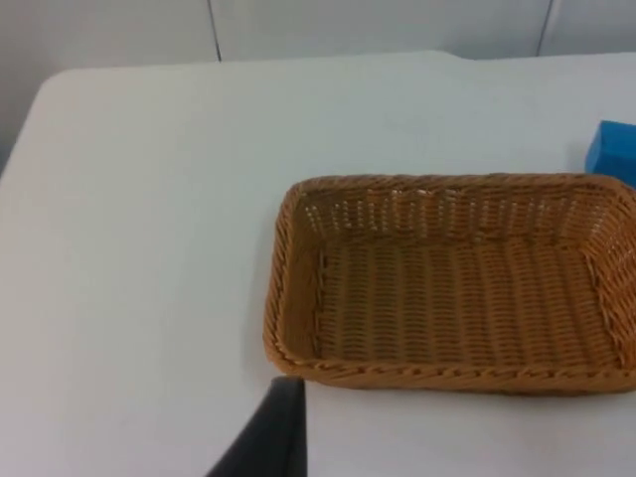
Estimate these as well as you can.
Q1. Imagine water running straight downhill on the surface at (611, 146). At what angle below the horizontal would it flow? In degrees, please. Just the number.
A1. 2

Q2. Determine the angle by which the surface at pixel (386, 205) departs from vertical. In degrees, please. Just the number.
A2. 19

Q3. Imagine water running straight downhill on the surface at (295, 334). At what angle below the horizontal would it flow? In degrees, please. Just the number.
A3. 71

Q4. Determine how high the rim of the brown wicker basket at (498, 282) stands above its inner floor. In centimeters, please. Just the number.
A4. 5

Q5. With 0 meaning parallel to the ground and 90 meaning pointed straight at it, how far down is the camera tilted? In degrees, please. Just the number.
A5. 49

